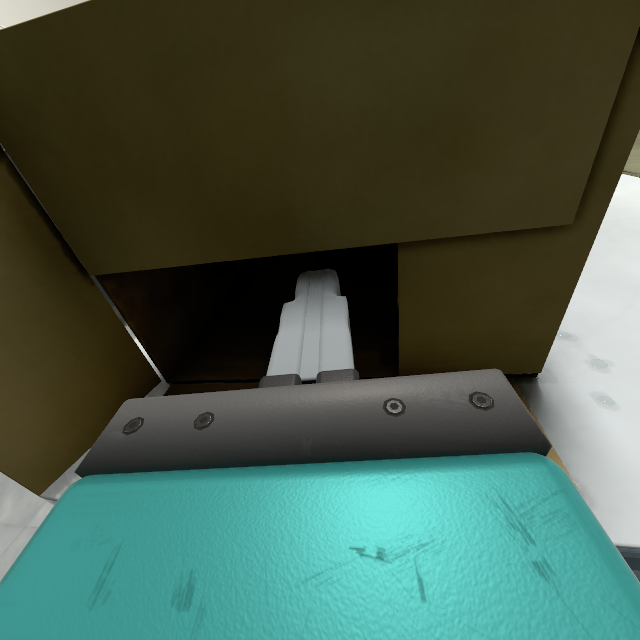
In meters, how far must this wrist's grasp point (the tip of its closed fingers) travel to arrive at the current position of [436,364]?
0.089

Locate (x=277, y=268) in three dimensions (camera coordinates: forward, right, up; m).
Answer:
(0.383, -0.058, 0.071)

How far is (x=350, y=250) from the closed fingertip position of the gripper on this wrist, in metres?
0.260

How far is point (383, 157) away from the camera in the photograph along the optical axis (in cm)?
11.2

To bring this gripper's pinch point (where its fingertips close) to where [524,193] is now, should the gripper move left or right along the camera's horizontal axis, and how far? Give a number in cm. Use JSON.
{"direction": "right", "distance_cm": 8.2}

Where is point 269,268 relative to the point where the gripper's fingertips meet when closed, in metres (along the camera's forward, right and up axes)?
(0.235, -0.071, 0.057)

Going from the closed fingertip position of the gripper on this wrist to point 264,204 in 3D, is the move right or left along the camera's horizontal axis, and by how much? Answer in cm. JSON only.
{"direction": "left", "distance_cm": 2.6}

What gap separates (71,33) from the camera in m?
0.102

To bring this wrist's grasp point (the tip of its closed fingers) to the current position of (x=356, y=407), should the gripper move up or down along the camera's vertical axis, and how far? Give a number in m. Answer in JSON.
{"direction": "down", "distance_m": 0.034}

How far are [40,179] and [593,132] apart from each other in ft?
0.769

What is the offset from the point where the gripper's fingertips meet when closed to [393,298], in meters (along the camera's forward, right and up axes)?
(0.122, 0.072, 0.006)

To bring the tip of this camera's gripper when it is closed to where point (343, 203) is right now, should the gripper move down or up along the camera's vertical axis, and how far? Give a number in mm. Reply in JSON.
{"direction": "up", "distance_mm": 37}

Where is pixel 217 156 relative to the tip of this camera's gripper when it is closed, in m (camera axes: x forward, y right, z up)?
(-0.034, -0.044, 0.055)

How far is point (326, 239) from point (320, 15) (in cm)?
7.4

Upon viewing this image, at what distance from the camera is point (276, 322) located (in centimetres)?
27.3

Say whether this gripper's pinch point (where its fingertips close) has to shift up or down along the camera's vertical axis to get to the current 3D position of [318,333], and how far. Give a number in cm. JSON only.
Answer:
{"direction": "down", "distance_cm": 2.0}

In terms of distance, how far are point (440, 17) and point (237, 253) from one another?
0.379 feet

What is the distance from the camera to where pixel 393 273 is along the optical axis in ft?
1.043

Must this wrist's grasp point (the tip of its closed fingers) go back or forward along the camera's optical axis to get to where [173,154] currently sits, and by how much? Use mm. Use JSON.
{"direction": "back", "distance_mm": 32}

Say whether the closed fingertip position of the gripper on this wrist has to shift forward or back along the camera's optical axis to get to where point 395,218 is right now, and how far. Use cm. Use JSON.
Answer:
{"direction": "back", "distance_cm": 2.8}
